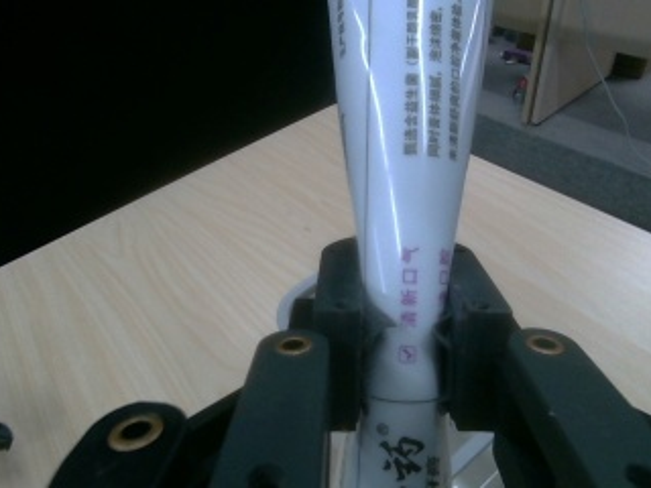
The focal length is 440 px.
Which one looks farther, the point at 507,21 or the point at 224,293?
the point at 507,21

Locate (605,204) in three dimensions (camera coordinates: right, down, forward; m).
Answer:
(0.882, -0.125, 1.339)

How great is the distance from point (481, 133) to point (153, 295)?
1.603 m

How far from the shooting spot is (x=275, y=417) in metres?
0.056

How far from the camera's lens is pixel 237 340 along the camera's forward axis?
35.3 cm

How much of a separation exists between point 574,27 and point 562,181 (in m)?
0.532

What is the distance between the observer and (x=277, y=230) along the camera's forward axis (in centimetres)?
44.1

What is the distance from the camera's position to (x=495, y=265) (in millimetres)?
371

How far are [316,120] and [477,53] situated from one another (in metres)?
0.532

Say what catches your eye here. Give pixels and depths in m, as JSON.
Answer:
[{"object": "toothpaste tube", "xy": [409, 184], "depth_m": 0.079}]

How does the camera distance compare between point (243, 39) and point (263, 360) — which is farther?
point (243, 39)

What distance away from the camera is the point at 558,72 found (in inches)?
63.46

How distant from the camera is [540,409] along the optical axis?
57mm

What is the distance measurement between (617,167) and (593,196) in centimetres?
19.0

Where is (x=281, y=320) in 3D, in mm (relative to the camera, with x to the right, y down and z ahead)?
(-35, 62, 360)

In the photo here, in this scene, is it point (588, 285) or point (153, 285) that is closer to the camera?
point (588, 285)

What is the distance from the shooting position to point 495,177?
1.500ft

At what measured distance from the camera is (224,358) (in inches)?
13.47
